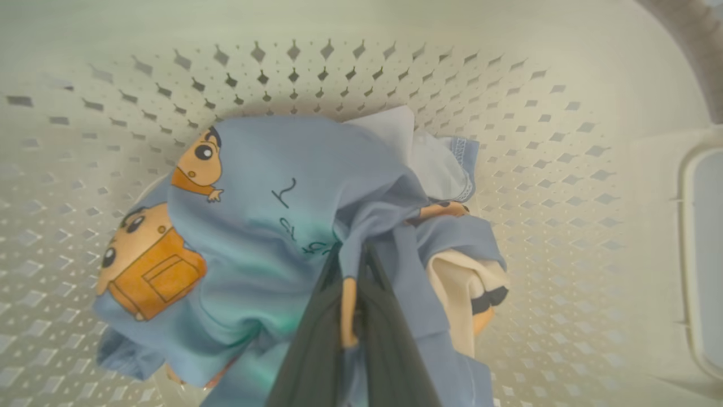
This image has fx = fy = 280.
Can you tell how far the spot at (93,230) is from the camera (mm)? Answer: 117 millimeters.
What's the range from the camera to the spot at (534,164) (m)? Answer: 0.147 meters.
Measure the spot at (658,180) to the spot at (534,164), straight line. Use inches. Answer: 2.0 inches.
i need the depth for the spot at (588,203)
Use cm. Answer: 13.2 centimeters.
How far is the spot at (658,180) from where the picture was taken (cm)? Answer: 10.6 centimeters.
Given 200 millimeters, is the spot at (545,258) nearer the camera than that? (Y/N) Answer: Y.
